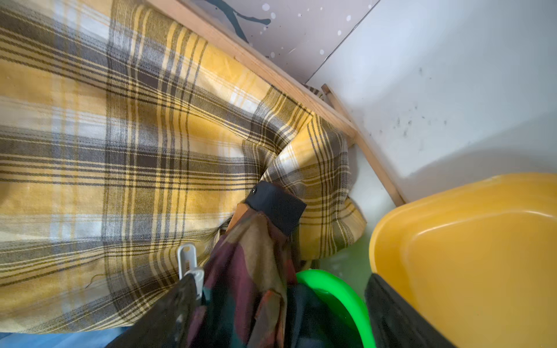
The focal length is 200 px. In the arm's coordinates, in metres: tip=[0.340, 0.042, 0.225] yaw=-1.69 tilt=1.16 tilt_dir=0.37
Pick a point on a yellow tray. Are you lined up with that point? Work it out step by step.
Yellow tray: pixel (463, 249)
Where the gripper would land if lowered vertically: (415, 282)
Error right in the picture ≈ 0.051 m
Error up in the picture ≈ 0.029 m
Picture right, in the arm's axes = (cos(yaw), sin(yaw)) = (cos(-1.69), sin(-1.69)) = (-0.119, -0.993)
Picture up, in the arm's axes = (-sin(yaw), cos(yaw)) = (0.993, -0.119)
Move = error right × picture right + error up × picture up = 0.051 × (-0.119, -0.993) + 0.029 × (0.993, -0.119) = (0.023, -0.054) m
New position = tip + move = (0.340, 0.042) + (0.023, -0.054) = (0.363, -0.012) m
Distance to move = √(0.023² + (-0.054)²) = 0.059 m
Lined up (within 0.02 m)? 0.059 ≥ 0.02, so no
